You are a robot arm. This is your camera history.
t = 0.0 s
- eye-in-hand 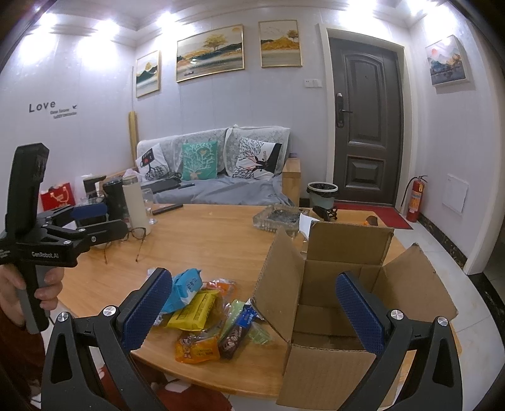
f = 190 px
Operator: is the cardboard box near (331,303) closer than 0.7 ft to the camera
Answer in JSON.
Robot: {"result": false}
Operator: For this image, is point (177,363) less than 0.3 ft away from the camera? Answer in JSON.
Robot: {"result": false}
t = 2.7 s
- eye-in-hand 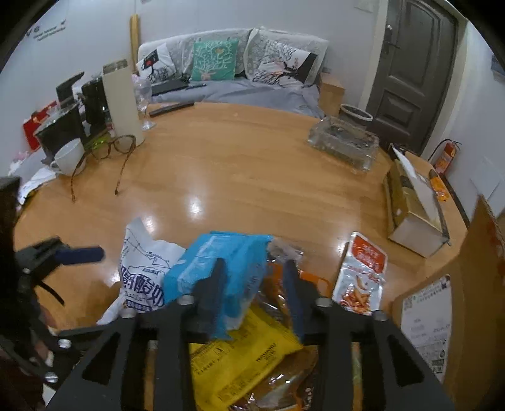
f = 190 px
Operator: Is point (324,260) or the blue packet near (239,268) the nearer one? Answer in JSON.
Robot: {"result": "blue packet near (239,268)"}
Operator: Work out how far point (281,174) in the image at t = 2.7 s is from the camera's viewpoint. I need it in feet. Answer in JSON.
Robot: {"result_ft": 0.9}
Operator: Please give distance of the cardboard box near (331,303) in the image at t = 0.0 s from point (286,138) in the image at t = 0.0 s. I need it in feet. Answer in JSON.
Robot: {"result_ft": 5.1}
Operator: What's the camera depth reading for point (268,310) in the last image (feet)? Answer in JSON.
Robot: {"result_ft": 0.5}
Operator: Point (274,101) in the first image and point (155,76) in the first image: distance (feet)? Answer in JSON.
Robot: {"result_ft": 4.8}
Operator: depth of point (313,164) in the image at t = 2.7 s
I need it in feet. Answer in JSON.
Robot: {"result_ft": 1.0}
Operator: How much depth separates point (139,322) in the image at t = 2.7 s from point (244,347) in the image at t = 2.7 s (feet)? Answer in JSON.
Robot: {"result_ft": 0.2}
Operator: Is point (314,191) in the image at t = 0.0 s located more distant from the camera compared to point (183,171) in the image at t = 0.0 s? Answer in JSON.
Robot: {"result": false}
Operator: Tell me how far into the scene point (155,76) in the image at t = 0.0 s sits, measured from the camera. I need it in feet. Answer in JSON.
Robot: {"result_ft": 5.5}
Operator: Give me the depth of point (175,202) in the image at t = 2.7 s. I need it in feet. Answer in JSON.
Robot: {"result_ft": 0.8}
